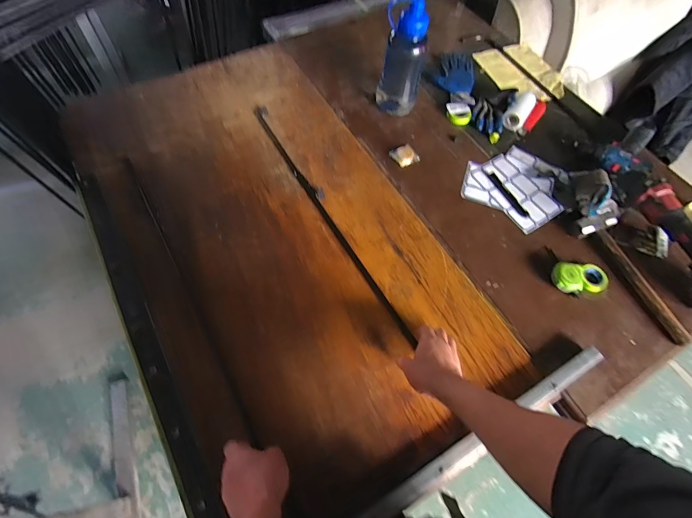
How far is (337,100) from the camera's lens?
1.02 meters

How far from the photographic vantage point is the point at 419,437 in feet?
2.08

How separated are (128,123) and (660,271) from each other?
4.348 feet

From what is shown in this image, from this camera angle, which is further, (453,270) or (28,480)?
(28,480)

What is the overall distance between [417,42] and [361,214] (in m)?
0.43

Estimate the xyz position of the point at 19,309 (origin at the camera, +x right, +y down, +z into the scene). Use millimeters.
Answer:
(-1305, 203, 1462)

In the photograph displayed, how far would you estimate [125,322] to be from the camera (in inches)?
27.11

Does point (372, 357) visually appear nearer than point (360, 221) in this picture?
Yes

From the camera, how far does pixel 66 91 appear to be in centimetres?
153.4

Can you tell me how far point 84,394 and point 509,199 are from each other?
155.1 centimetres

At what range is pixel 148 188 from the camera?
32.99 inches

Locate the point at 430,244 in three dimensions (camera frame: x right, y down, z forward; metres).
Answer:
(0.189, -0.033, 0.818)

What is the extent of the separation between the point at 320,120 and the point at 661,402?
1637 mm

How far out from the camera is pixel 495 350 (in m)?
0.71

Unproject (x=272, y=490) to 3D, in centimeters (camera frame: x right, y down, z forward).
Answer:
(-9.7, 30.3, 47.9)

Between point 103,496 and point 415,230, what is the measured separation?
4.328 feet

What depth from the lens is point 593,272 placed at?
0.78 meters

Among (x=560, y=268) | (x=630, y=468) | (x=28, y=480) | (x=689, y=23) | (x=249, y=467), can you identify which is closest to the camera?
(x=630, y=468)

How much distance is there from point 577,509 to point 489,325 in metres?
0.40

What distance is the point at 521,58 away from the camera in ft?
3.91

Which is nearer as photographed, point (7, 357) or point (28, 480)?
point (28, 480)

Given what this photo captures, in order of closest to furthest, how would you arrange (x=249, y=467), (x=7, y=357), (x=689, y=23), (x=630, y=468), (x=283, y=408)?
(x=630, y=468)
(x=249, y=467)
(x=283, y=408)
(x=7, y=357)
(x=689, y=23)

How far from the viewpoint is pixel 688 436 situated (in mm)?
1366
